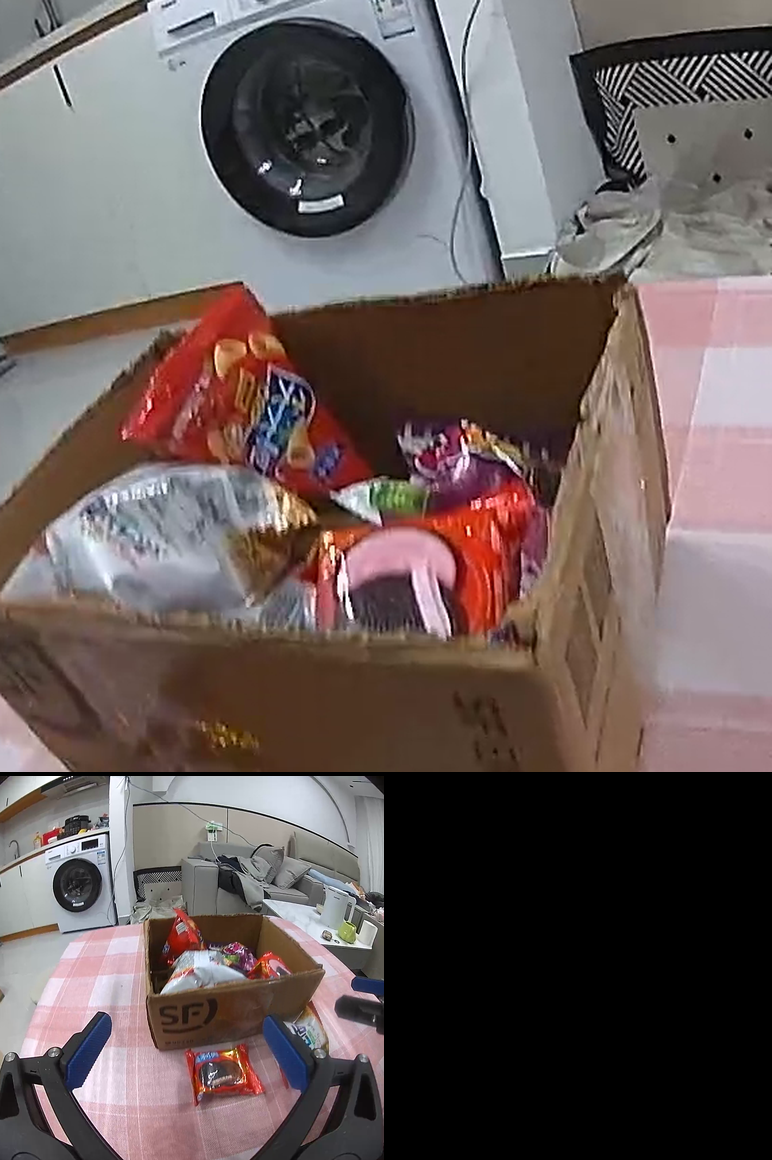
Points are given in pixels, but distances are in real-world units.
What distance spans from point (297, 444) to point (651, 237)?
5.368 ft

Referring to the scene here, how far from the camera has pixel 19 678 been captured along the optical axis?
0.226m

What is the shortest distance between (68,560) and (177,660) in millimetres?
60

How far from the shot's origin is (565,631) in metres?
0.145

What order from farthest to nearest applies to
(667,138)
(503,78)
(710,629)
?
(667,138), (503,78), (710,629)

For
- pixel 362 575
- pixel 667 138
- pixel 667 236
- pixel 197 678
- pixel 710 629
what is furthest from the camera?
pixel 667 138

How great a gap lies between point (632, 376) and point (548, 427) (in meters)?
0.065

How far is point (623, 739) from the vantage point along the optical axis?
0.628 feet

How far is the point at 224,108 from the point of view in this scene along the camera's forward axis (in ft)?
5.817

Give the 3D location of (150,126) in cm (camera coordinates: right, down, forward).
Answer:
(-60.5, -68.6, 201.0)

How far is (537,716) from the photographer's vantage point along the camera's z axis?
0.453 feet

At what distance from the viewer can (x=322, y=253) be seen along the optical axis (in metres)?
1.908

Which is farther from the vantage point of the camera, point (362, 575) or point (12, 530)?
point (12, 530)

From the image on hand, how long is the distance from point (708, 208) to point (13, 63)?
75.10 inches

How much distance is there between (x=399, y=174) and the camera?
1.684 meters

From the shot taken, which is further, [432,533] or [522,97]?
[522,97]

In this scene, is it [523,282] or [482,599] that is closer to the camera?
[482,599]

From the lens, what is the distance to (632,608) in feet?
0.671

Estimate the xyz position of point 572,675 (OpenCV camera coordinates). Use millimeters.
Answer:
(35, 53, 145)

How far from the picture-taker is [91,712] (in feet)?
0.708

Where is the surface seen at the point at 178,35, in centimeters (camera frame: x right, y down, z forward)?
(-47.8, -81.5, 174.0)

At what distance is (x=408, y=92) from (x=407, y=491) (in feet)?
4.900

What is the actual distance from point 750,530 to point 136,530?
21.6 centimetres
